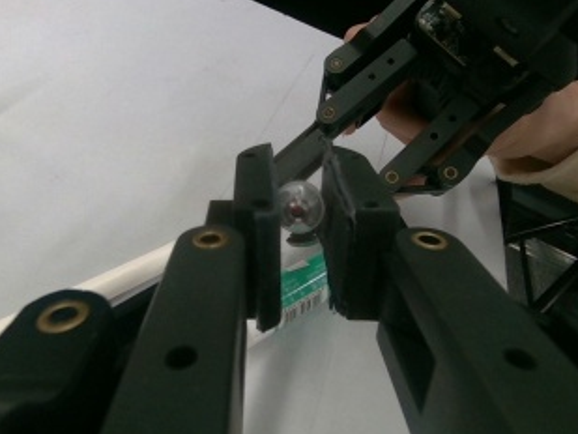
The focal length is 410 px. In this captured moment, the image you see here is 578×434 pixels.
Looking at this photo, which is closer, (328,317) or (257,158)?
(257,158)

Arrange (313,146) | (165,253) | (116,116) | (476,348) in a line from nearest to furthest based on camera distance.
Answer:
(476,348) < (313,146) < (165,253) < (116,116)

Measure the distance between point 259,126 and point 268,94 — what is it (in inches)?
1.82

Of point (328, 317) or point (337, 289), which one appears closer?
point (337, 289)

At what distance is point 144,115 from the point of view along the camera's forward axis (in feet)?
0.920

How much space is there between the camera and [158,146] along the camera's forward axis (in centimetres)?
26.4

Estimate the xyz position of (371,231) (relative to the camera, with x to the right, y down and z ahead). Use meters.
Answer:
(0.017, 0.003, 0.086)

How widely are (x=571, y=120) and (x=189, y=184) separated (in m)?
0.224

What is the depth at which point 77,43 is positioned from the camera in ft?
1.013

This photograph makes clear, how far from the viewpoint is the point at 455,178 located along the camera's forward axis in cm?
16.3

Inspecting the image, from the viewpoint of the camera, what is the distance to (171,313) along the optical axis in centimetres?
6.0

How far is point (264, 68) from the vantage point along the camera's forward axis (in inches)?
14.49

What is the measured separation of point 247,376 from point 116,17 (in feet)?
1.065

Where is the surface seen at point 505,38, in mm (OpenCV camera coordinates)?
(82, -68, 157)

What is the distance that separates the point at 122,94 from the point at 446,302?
0.284 meters

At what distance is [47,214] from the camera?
0.209 metres

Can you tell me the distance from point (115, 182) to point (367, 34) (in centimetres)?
16.0

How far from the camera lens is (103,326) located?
0.194ft

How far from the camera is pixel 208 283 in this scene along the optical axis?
0.067 m

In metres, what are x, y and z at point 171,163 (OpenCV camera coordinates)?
(-0.076, -0.034, 0.259)

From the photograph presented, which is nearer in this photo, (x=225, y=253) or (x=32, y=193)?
(x=225, y=253)

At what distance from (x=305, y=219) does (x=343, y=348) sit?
13.1 cm

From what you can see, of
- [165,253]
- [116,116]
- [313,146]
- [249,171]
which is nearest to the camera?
[249,171]
